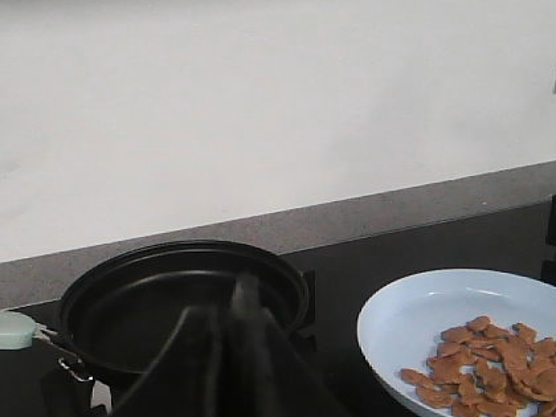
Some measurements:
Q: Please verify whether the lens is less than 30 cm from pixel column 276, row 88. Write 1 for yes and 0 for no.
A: 0
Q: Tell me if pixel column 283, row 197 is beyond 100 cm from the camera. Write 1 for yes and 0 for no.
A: 0
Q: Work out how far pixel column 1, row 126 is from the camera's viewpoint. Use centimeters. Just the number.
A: 60.5
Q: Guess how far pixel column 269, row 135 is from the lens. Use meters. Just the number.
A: 0.703
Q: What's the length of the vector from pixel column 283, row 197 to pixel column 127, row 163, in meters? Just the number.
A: 0.185
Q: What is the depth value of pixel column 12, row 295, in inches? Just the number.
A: 23.9
